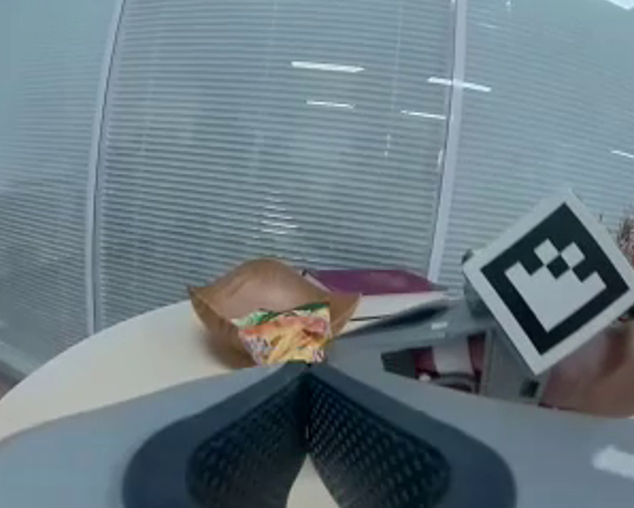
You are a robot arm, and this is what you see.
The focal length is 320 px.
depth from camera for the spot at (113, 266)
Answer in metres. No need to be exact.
~0.98 m.

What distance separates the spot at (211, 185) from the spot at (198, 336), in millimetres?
~568 mm.

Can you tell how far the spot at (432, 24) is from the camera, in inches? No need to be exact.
~30 in.

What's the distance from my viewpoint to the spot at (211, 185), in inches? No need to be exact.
~36 in.

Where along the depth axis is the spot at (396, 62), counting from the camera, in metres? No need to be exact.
~0.80 m.

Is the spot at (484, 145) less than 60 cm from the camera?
No.

